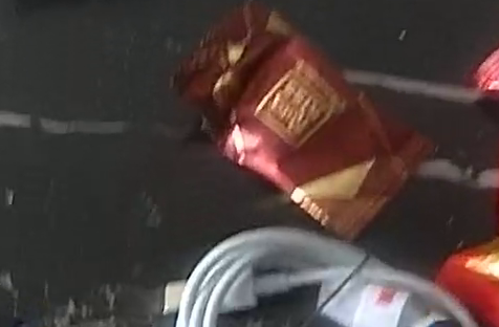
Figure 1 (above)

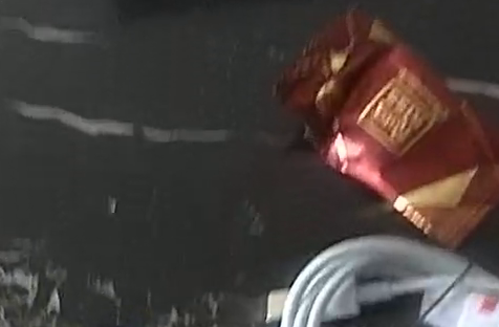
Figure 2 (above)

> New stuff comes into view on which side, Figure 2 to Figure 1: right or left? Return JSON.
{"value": "right"}
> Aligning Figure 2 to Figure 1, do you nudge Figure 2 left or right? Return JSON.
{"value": "left"}
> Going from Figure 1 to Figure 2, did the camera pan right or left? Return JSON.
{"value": "left"}
